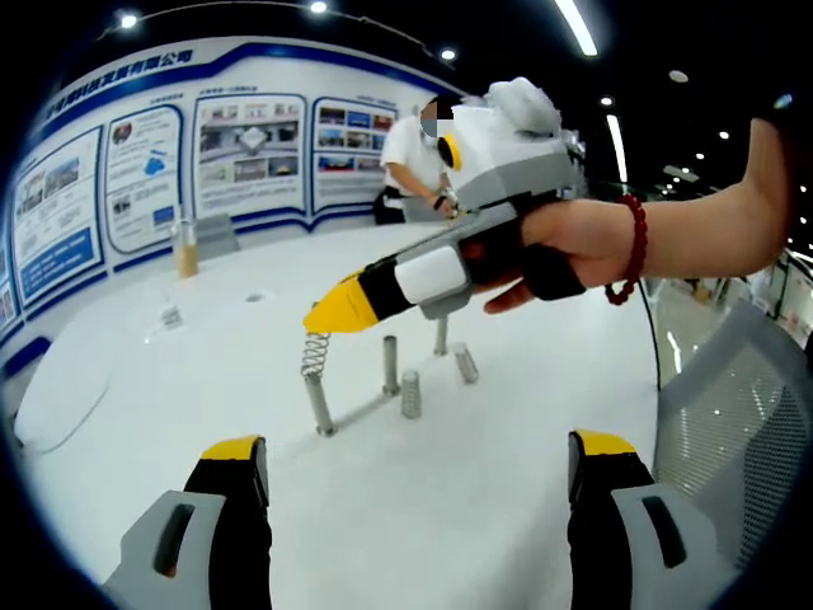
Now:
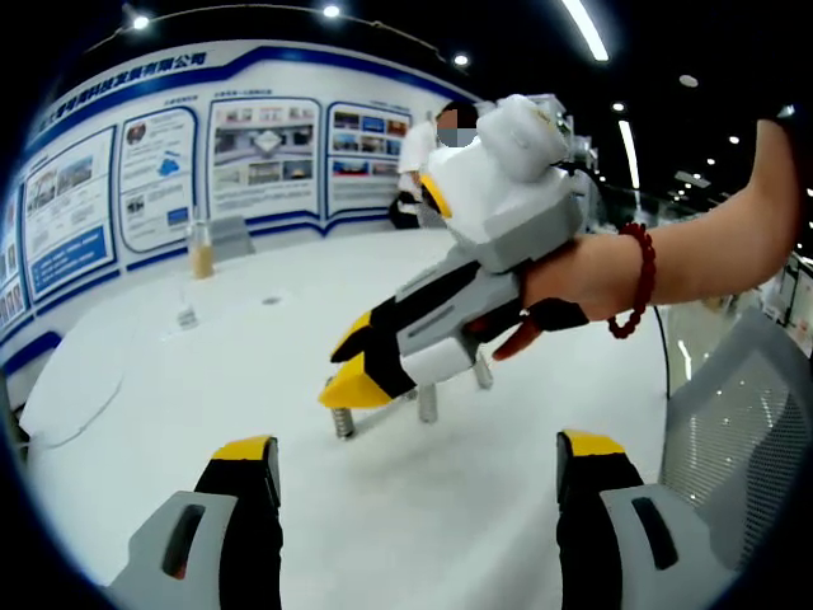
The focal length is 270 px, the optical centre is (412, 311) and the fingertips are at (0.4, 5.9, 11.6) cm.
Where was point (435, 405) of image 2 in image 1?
[418, 402]
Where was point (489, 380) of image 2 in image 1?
[475, 374]
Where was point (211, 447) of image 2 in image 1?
[199, 448]
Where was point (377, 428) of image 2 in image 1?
[360, 424]
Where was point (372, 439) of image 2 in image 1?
[356, 435]
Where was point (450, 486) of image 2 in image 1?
[438, 482]
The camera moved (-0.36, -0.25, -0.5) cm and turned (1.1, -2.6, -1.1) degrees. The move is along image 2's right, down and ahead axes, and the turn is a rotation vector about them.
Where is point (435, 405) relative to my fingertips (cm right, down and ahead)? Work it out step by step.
Match in image 1: (418, 402)
Lens distortion: small
Without the rotation = (418, 402) rotated by (-1.1, 2.6, 1.1) degrees = (429, 408)
Disparity in x = 429 - 435 = -6 px, too small to triangulate
Depth ≈ 23.3 cm
Right of the camera ≈ 2.0 cm
Down from the camera ≈ 8.5 cm
Offset = (right, down, depth) - fingertips = (2.0, 8.5, 23.3) - (0.4, 5.9, 11.6) = (1.6, 2.6, 11.7) cm
Between the fingers? no
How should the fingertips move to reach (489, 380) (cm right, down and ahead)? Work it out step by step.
Match in image 1: (475, 374)
Lens distortion: small
Without the rotation = (475, 374) rotated by (-1.1, 2.6, 1.1) degrees = (487, 382)
Disparity in x = 487 - 489 = -2 px, too small to triangulate
Depth ≈ 26.1 cm
Right of the camera ≈ 7.8 cm
Down from the camera ≈ 7.1 cm
Offset = (right, down, depth) - fingertips = (7.8, 7.1, 26.1) - (0.4, 5.9, 11.6) = (7.4, 1.2, 14.5) cm
Between the fingers? no
